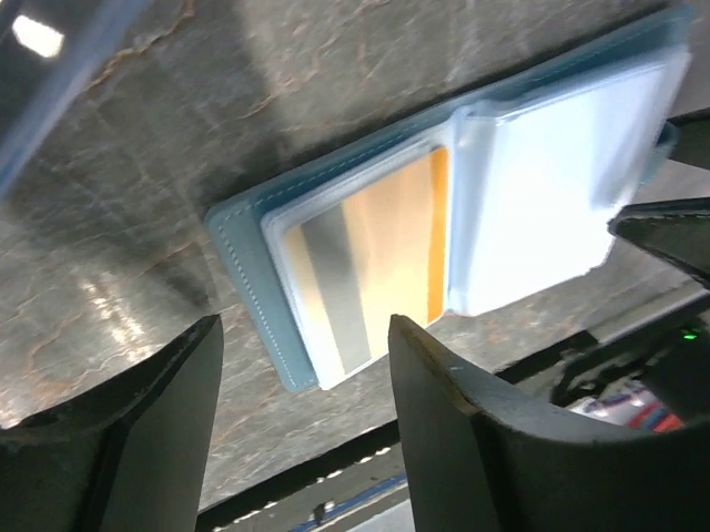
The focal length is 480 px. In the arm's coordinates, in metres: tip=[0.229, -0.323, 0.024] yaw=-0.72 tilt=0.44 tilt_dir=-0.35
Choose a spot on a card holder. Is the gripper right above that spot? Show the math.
Card holder: pixel (298, 205)
Where the gripper would land: (298, 315)
Error right in the picture: about 0.001 m
Error up in the picture: about 0.042 m
Picture right, in the arm's axes = (cos(yaw), sin(yaw)) = (cos(-0.72), sin(-0.72)) = (0.752, -0.659)
Picture up, in the arm's axes = (-sin(yaw), cos(yaw)) = (0.659, 0.752)
Move = error right * picture right + error up * picture up = 0.001 * (0.752, -0.659) + 0.042 * (0.659, 0.752) = (0.028, 0.031) m
Goal = tip + move = (0.229, -0.323) + (0.028, 0.031) = (0.257, -0.292) m
Length of the move = sqrt(0.028^2 + 0.031^2) = 0.042 m
Lined up (within 0.02 m)? 0.042 >= 0.02, so no
